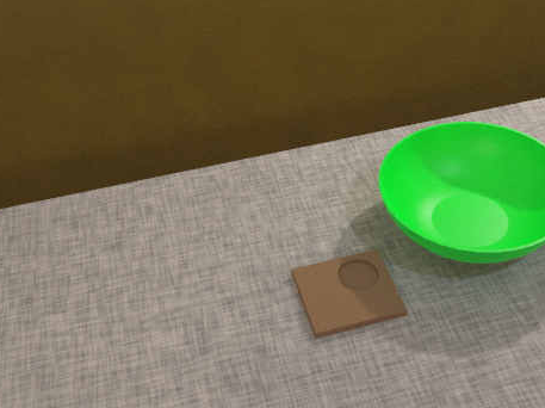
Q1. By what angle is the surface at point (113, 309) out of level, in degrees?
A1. approx. 0°

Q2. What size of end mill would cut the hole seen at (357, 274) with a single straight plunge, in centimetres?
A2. approx. 4.0 cm

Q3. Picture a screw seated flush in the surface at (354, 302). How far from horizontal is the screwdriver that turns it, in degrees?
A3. approx. 90°

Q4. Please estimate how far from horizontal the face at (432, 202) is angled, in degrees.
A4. approx. 9°

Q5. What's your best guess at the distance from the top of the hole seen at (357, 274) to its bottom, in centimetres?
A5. approx. 0.5 cm

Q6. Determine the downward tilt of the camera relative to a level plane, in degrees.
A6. approx. 43°

